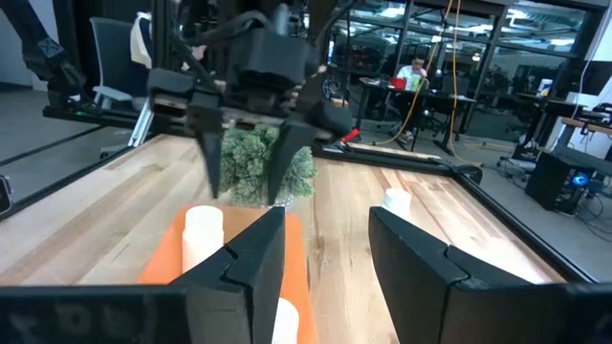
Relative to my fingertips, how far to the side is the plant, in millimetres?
83 mm left

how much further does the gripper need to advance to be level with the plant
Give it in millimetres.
276 mm

